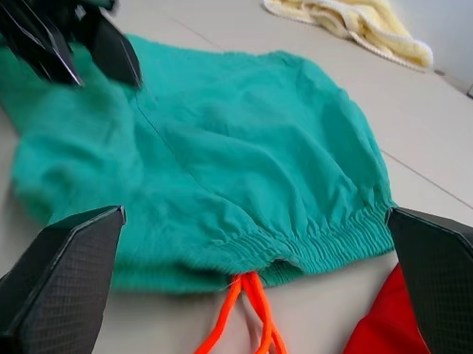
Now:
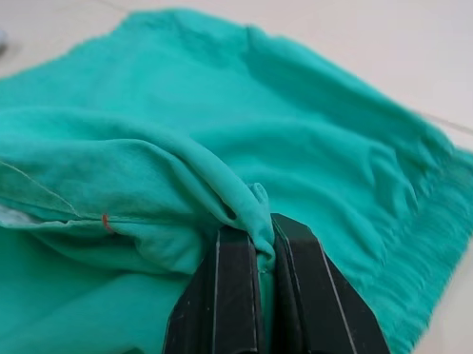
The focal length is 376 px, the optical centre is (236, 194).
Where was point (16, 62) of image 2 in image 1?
hidden
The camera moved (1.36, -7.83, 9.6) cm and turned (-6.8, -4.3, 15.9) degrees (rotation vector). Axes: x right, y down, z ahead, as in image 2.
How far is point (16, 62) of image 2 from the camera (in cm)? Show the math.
Match in image 1: hidden, so can't triangulate
Estimated depth ≈ 34.9 cm
